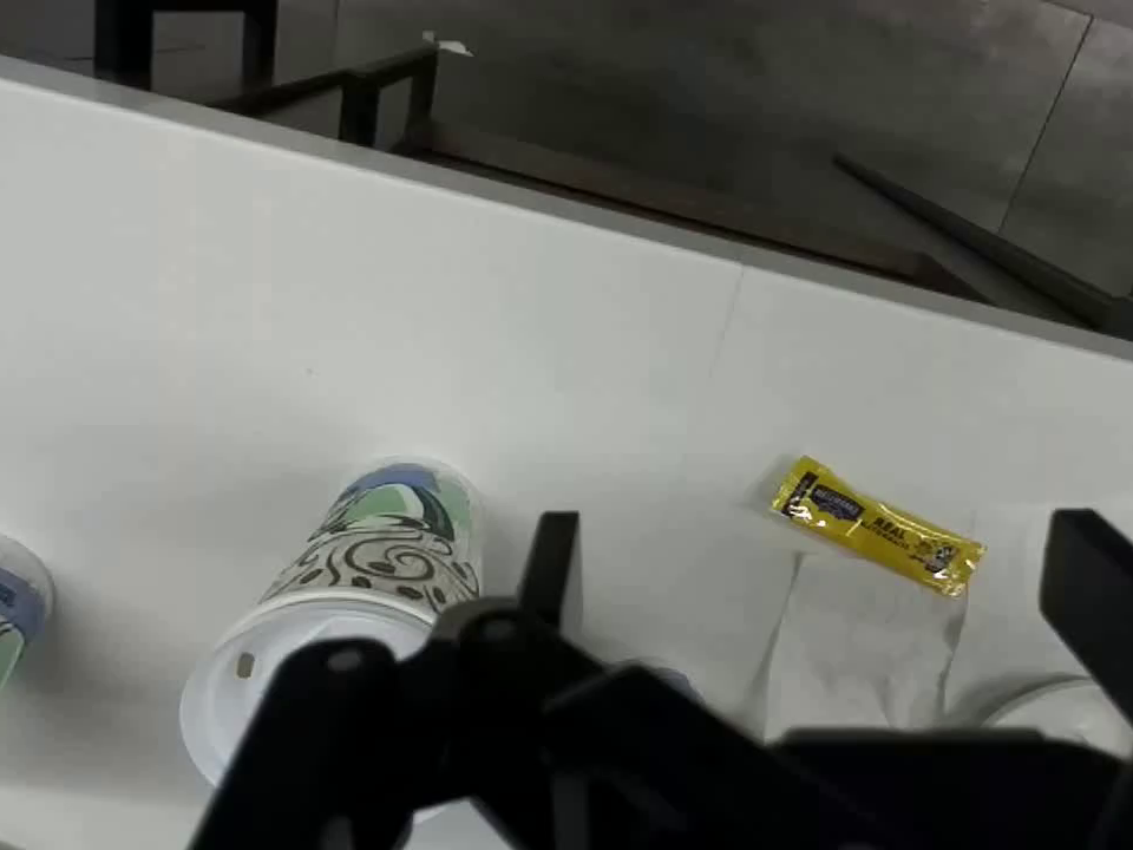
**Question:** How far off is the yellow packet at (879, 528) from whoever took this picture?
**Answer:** 15.2 in

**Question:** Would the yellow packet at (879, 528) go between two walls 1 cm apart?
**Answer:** No

